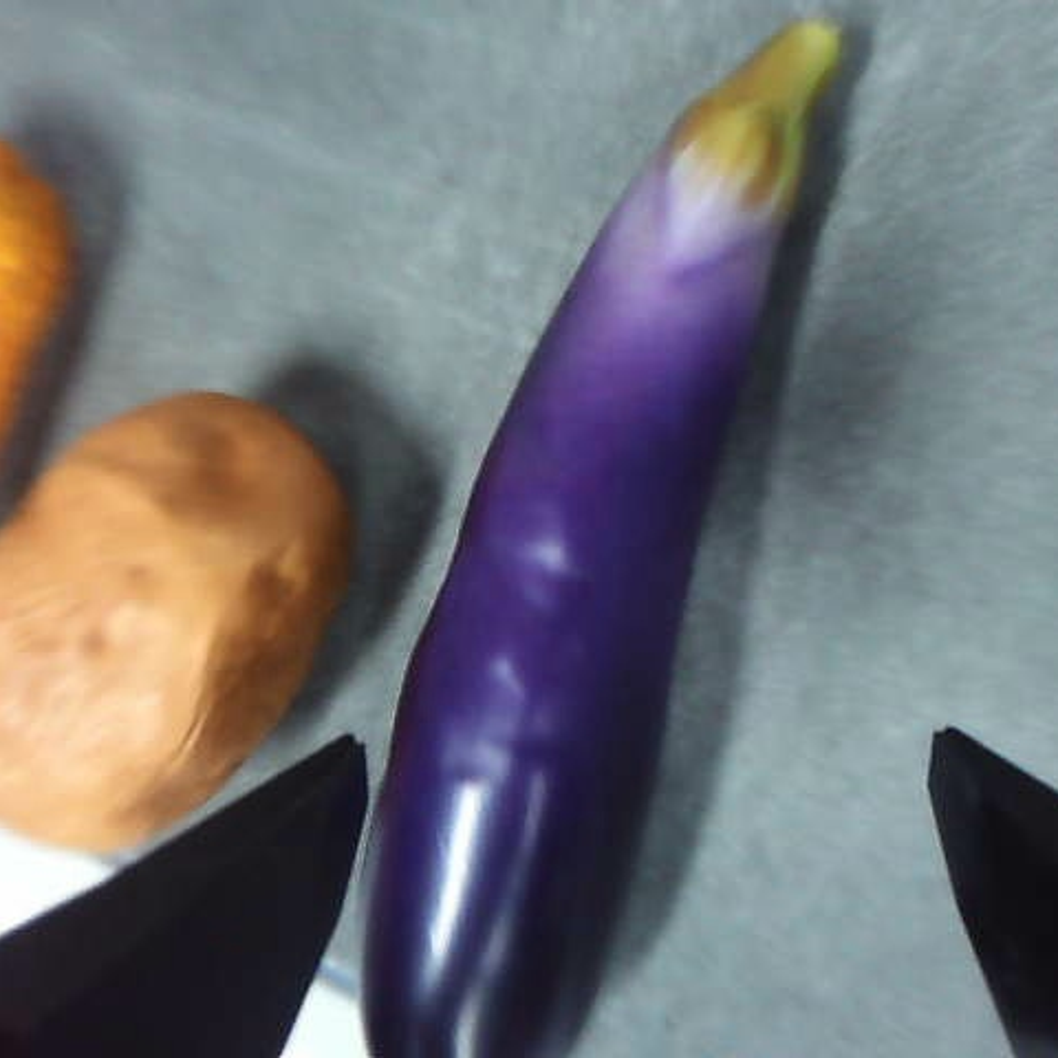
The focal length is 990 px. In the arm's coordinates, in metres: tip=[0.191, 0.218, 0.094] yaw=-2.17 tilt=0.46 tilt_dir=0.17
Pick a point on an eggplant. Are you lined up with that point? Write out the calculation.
Eggplant: pixel (530, 717)
Spot straight below the gripper: (769, 666)
Offset right in the image ≈ -0.024 m
Offset up in the image ≈ 0.000 m
Image right, in the arm's axes = (cos(yaw), sin(yaw)) = (cos(-2.17), sin(-2.17)) = (-0.564, -0.826)
Image up, in the arm's axes = (-sin(yaw), cos(yaw)) = (0.826, -0.564)
Move = offset right × image right + offset up × image up = -0.024 × (-0.564, -0.826) + 0.000 × (0.826, -0.564) = (0.014, 0.020) m
New position = tip + move = (0.191, 0.218) + (0.014, 0.020) = (0.205, 0.238) m
Distance to move = √(0.014² + 0.020²) = 0.024 m
Lined up (within 0.02 m)? 0.024 ≥ 0.02, so no
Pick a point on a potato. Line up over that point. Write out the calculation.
Potato: pixel (148, 607)
Spot straight below the gripper: (769, 666)
Offset right in the image ≈ -0.094 m
Offset up in the image ≈ 0.013 m
Image right, in the arm's axes = (cos(yaw), sin(yaw)) = (cos(-2.17), sin(-2.17)) = (-0.564, -0.826)
Image up, in the arm's axes = (-sin(yaw), cos(yaw)) = (0.826, -0.564)
Move = offset right × image right + offset up × image up = -0.094 × (-0.564, -0.826) + 0.013 × (0.826, -0.564) = (0.064, 0.070) m
New position = tip + move = (0.191, 0.218) + (0.064, 0.070) = (0.255, 0.288) m
Distance to move = √(0.064² + 0.070²) = 0.095 m
Lined up before the move (within 0.02 m)? 0.095 ≥ 0.02, so no
